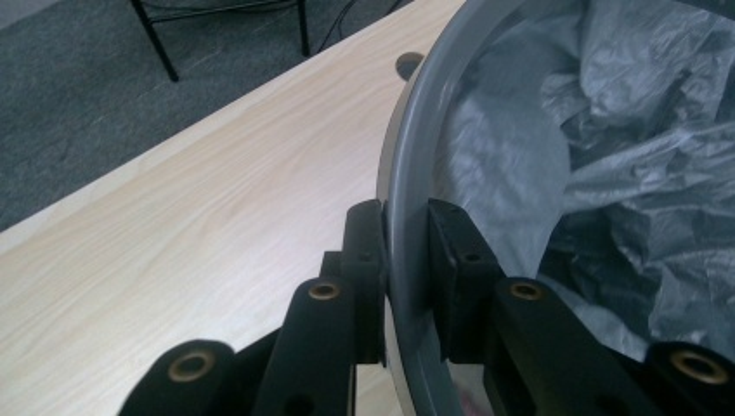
The camera is separated from the surface at 337,78 by 46.8 cm.
Looking at the surface at 205,106 and the surface at 66,392, the camera sits closer to the surface at 66,392.
Along the camera's viewing axis, the surface at 468,300 is 7.6 cm out.
Of the surface at 512,399 and the surface at 224,137, the one farther from the camera is the surface at 224,137.
The camera is separated from the surface at 174,23 by 124.3 cm.
